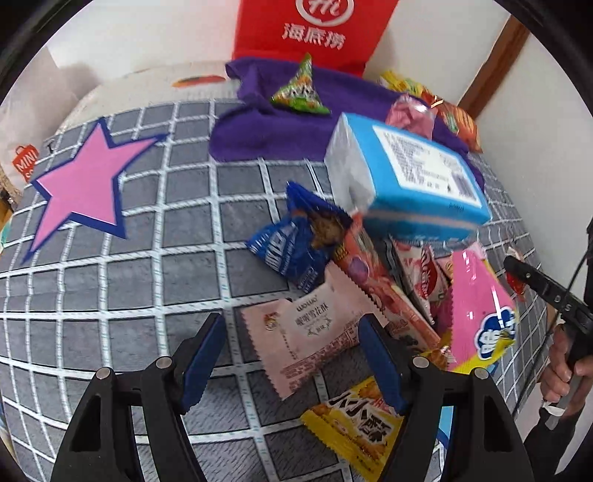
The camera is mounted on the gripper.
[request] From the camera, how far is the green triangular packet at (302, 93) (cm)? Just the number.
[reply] 20.4
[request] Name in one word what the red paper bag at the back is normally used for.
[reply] Carrying
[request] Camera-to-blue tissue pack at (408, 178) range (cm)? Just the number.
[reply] 13.3
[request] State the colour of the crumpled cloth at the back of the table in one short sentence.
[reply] The crumpled cloth is purple.
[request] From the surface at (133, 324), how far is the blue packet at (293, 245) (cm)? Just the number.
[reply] 11.0
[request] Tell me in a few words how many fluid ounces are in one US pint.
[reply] 16 fluid ounces
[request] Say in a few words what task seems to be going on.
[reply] Picking up snack packets
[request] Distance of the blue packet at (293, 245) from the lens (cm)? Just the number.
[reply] 13.6
